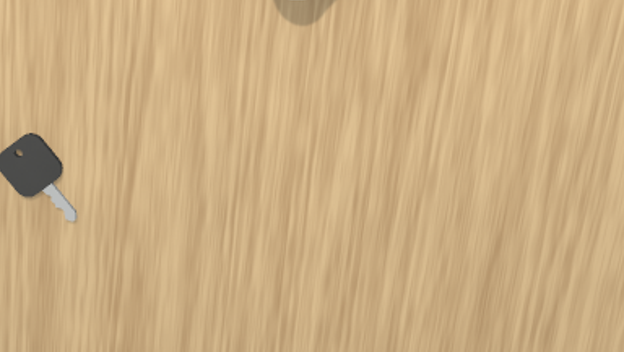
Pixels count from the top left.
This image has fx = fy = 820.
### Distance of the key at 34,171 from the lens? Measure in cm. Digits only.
40.0

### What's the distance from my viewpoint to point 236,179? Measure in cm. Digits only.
40.5

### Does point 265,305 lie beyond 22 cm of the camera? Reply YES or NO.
YES

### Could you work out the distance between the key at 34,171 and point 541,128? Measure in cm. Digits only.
24.8

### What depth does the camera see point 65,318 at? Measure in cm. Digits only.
43.0

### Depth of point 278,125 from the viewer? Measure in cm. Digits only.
39.6

